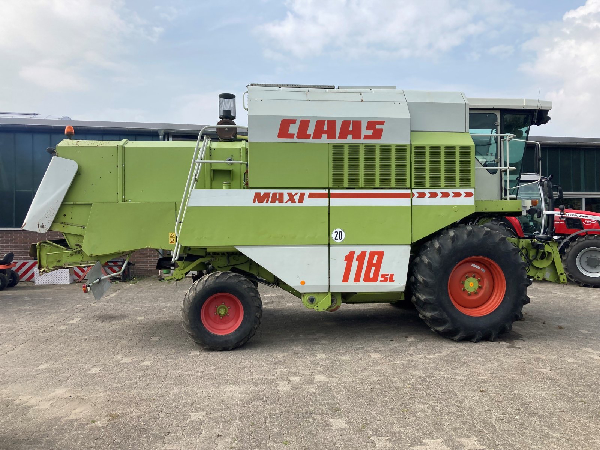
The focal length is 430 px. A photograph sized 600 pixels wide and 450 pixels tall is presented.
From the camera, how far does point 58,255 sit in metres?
5.93

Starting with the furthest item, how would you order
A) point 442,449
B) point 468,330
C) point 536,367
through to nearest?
point 468,330, point 536,367, point 442,449

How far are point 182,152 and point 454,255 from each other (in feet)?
13.3

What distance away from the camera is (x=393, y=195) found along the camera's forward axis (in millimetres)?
5805

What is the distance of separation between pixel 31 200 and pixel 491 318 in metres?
13.0

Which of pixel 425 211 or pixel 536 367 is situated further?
pixel 425 211

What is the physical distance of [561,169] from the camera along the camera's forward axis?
15.9 metres

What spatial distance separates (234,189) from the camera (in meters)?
5.60

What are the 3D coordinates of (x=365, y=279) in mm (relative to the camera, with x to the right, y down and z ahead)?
(878, 733, 5785)

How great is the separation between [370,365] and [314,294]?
4.02ft

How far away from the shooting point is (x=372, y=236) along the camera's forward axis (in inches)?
226

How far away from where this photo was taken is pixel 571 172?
631 inches

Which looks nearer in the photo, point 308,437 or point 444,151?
point 308,437

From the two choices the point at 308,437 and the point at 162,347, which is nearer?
the point at 308,437

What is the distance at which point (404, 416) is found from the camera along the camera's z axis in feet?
12.3

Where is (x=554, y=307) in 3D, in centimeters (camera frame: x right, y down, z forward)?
(479, 156, 818)

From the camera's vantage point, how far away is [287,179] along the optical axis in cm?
565

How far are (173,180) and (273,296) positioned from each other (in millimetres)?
4181

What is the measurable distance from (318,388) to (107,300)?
21.9ft

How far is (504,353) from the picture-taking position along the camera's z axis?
5.41m

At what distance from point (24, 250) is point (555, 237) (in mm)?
15282

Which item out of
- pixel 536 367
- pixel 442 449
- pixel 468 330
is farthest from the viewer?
pixel 468 330

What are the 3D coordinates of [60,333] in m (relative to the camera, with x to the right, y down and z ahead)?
(-3.67, 1.67, 6.66)
